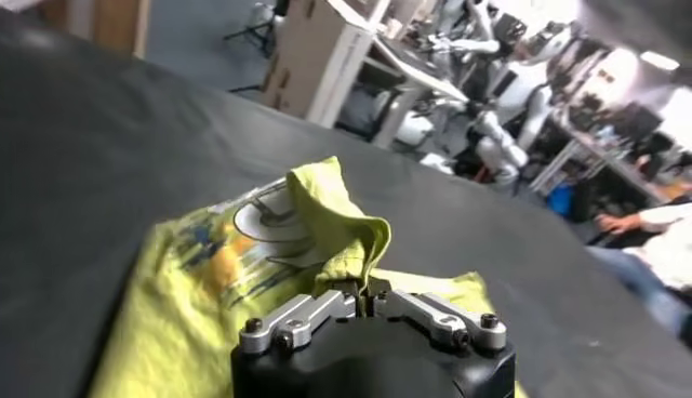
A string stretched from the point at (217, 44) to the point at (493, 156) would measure 2.32 metres.
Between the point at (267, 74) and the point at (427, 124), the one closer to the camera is the point at (267, 74).
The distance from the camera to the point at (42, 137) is 0.33 metres.
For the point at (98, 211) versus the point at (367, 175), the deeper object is the point at (367, 175).
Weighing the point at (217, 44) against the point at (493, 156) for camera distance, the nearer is the point at (493, 156).
